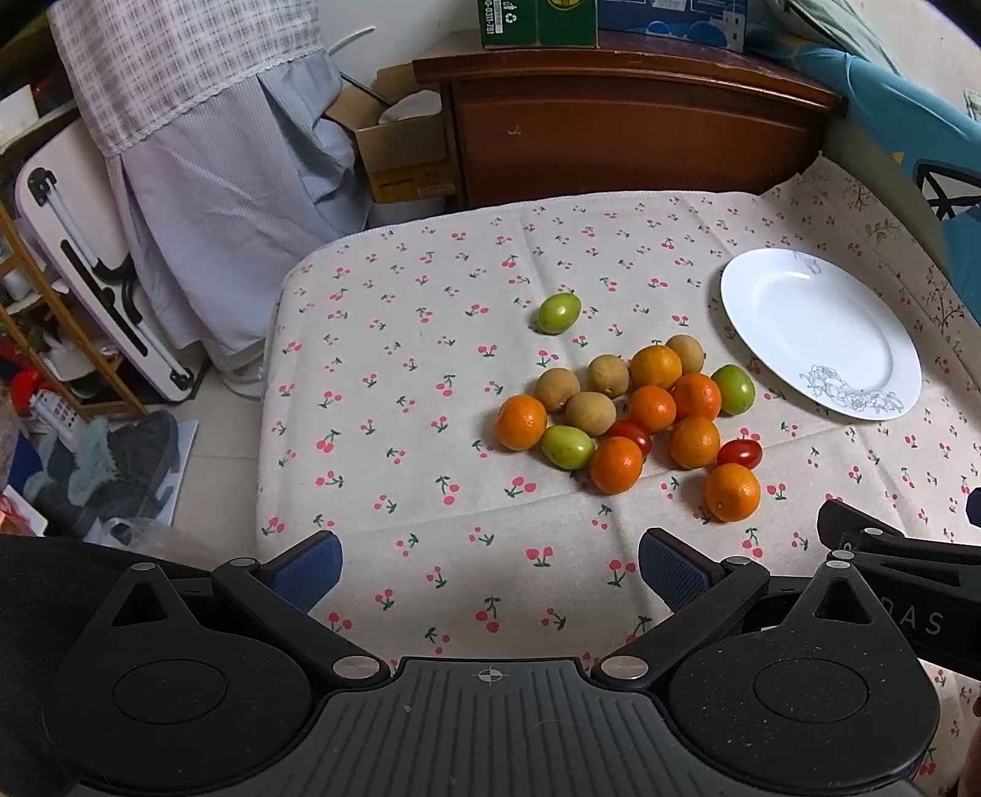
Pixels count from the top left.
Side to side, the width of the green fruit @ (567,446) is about 30 mm.
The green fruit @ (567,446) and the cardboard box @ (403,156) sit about 524 mm from each other.
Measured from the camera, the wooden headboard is 392 mm away.
